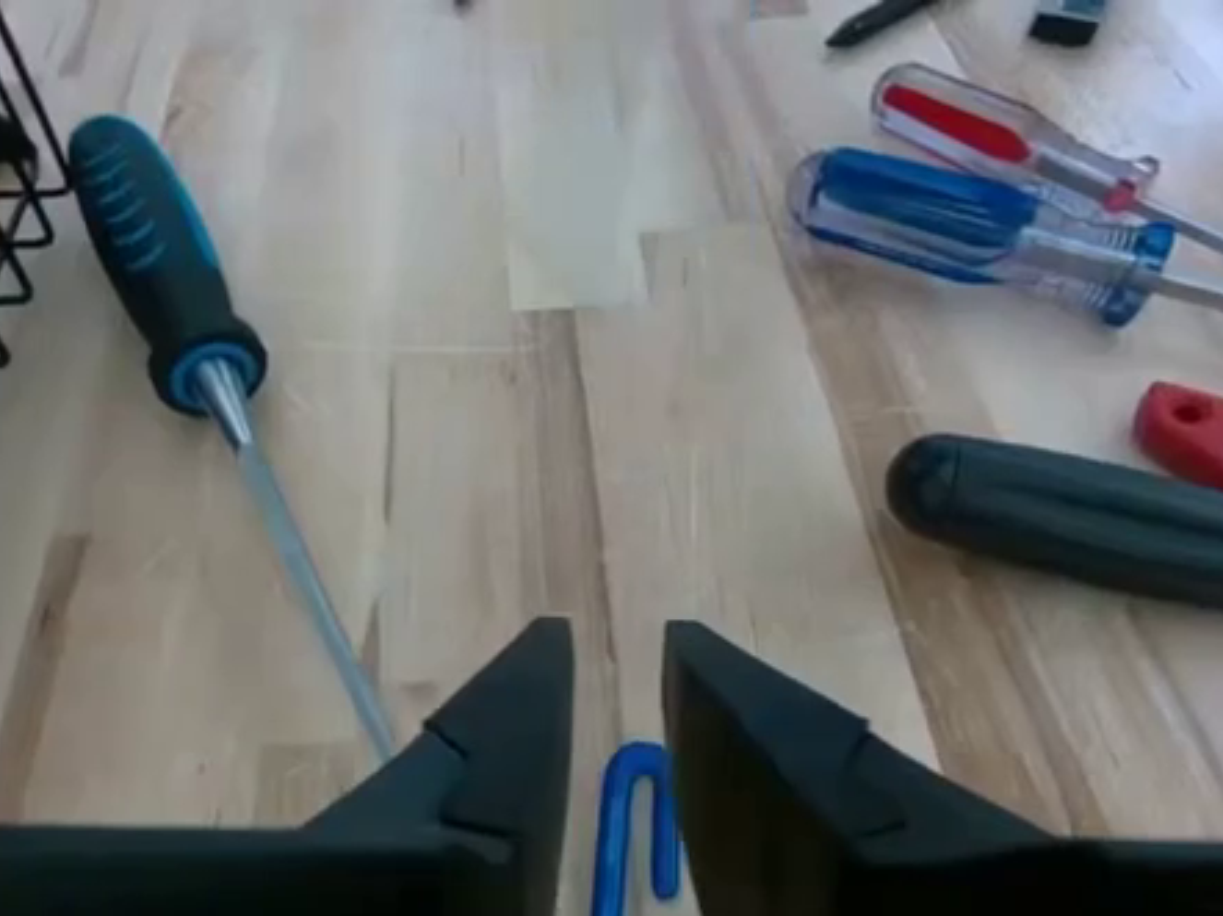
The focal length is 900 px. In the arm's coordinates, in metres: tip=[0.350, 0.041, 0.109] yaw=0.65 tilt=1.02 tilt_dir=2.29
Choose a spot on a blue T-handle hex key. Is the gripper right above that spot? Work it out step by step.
Blue T-handle hex key: pixel (612, 839)
Spot straight below the gripper: (644, 892)
Gap right in the picture ≈ -0.006 m
Gap up in the picture ≈ 0.010 m
Picture right, in the arm's axes = (cos(yaw), sin(yaw)) = (cos(0.65), sin(0.65)) = (0.796, 0.605)
Picture up, in the arm's axes = (-sin(yaw), cos(yaw)) = (-0.605, 0.796)
Move = gap right × picture right + gap up × picture up = -0.006 × (0.796, 0.605) + 0.010 × (-0.605, 0.796) = (-0.011, 0.004) m
Goal = tip + move = (0.350, 0.041) + (-0.011, 0.004) = (0.339, 0.045) m
Distance to move = √((-0.011)² + 0.004²) = 0.012 m
Lined up (within 0.02 m)? 0.012 < 0.02, so yes
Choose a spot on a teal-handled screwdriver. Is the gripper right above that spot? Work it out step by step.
Teal-handled screwdriver: pixel (164, 228)
Spot straight below the gripper: (644, 892)
Gap right in the picture ≈ -0.128 m
Gap up in the picture ≈ 0.178 m
Picture right, in the arm's axes = (cos(yaw), sin(yaw)) = (cos(0.65), sin(0.65)) = (0.796, 0.605)
Picture up, in the arm's axes = (-sin(yaw), cos(yaw)) = (-0.605, 0.796)
Move = gap right × picture right + gap up × picture up = -0.128 × (0.796, 0.605) + 0.178 × (-0.605, 0.796) = (-0.210, 0.064) m
Goal = tip + move = (0.350, 0.041) + (-0.210, 0.064) = (0.140, 0.105) m
Distance to move = √((-0.210)² + 0.064²) = 0.220 m
Lined up (within 0.02 m)? 0.220 ≥ 0.02, so no
